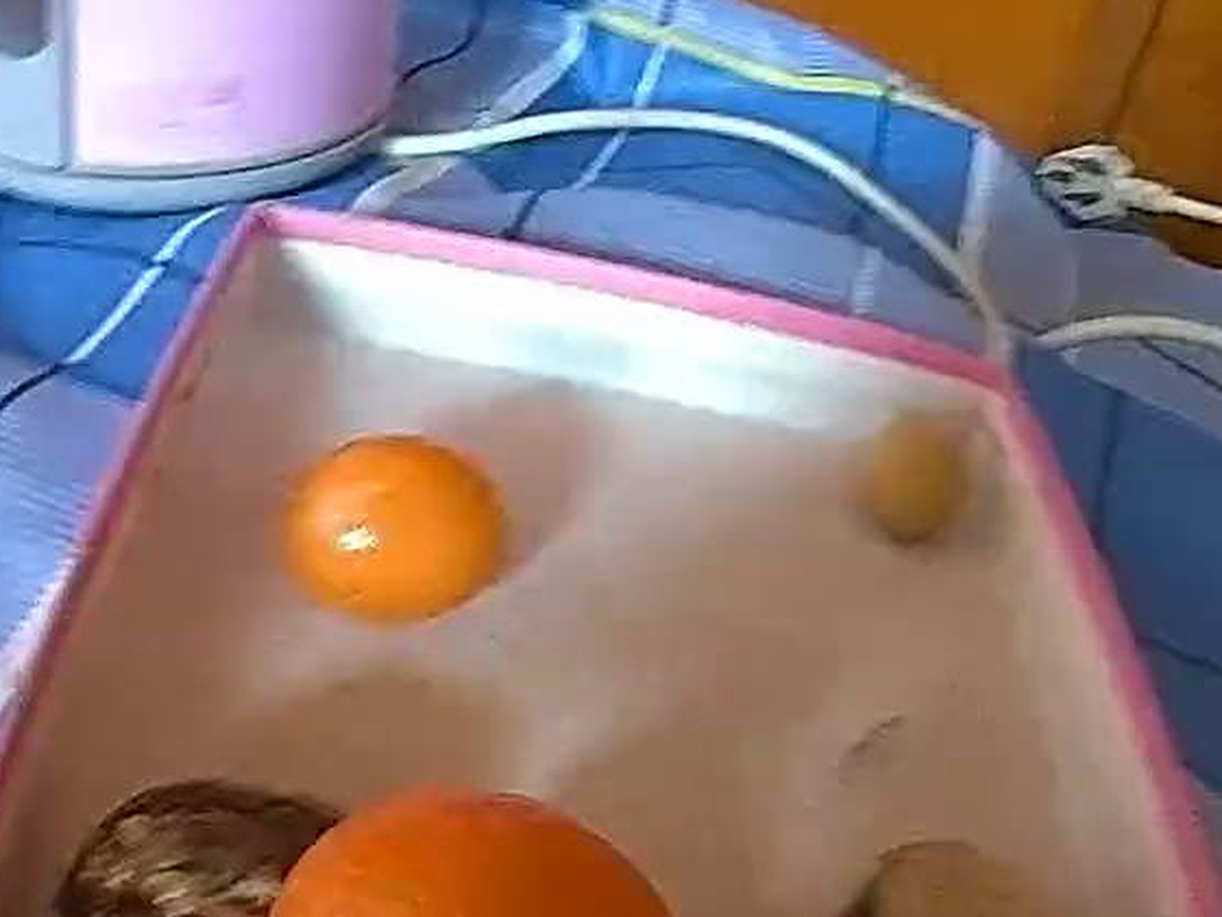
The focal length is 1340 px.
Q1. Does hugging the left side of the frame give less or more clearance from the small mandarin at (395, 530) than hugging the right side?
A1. less

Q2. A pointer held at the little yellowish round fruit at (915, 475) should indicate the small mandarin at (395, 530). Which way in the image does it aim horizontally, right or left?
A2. left

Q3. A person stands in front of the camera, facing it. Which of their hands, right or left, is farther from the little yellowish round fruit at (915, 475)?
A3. right

